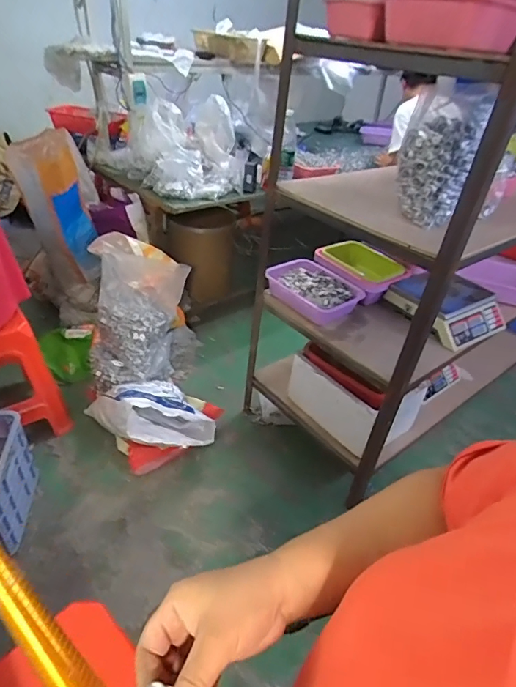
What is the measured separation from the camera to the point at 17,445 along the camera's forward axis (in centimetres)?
139.2

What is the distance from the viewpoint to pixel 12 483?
1.318 m

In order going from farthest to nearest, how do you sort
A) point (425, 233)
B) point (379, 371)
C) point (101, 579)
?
point (101, 579), point (379, 371), point (425, 233)

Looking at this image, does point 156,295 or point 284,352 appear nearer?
point 156,295

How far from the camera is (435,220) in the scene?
102.7 cm

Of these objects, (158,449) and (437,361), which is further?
(158,449)

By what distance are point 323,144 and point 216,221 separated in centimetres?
72.7

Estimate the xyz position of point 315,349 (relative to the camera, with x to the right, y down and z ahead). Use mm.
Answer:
(185, 20, 1411)

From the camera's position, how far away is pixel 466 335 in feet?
4.091

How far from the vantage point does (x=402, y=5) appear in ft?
2.242

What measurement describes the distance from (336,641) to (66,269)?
6.823ft

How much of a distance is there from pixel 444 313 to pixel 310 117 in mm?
1528

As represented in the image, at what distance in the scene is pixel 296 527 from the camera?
144.1 cm

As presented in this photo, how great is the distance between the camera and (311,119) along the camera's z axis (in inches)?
91.20

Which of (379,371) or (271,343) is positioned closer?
(379,371)

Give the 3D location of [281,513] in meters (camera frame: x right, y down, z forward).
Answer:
(0.080, 0.573, 1.474)

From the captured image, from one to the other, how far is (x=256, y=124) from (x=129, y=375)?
1.429m

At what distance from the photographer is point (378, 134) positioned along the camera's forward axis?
221.3 cm

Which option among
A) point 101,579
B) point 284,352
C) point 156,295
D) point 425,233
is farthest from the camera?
point 284,352

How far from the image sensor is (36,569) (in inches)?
50.72

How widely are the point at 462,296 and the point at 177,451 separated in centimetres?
108.5

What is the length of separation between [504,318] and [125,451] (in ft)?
4.412

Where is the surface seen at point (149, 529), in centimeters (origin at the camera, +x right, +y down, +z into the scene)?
(-34.4, 59.1, 139.5)
